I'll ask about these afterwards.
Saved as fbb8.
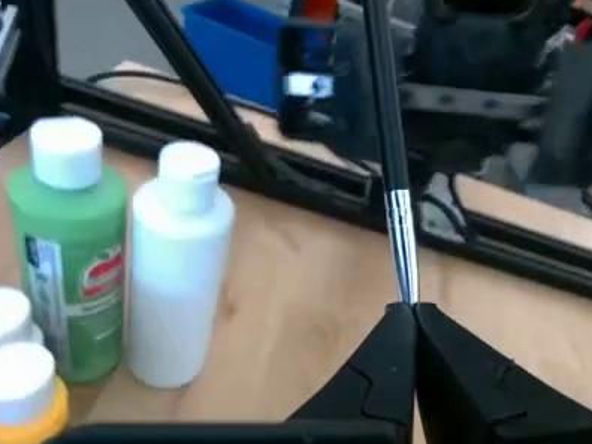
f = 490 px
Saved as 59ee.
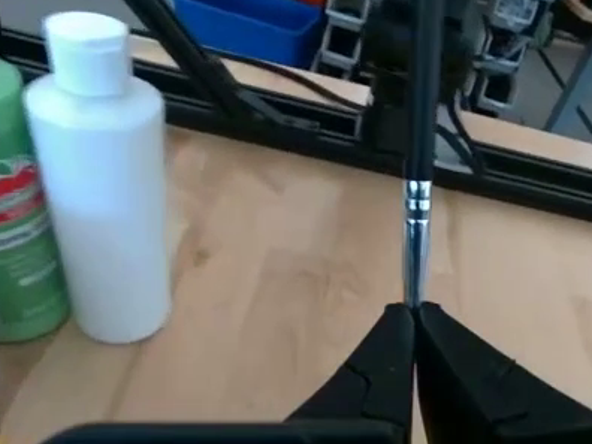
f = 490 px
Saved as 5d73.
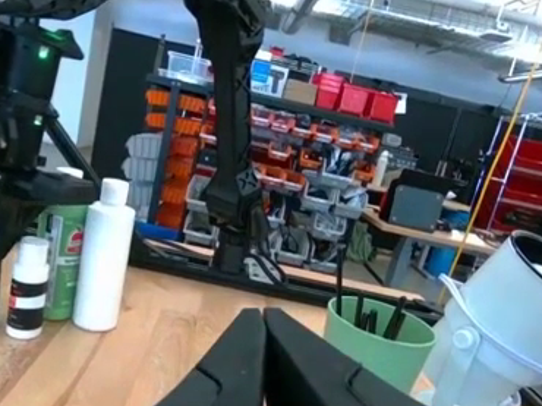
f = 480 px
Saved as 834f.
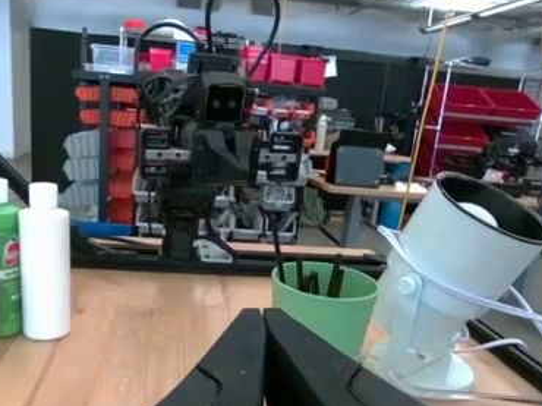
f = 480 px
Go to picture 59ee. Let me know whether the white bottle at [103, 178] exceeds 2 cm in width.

yes

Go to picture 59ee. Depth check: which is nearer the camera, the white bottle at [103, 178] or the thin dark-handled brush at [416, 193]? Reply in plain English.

Looking at the white bottle at [103, 178] and the thin dark-handled brush at [416, 193], the camera sits closer to the thin dark-handled brush.

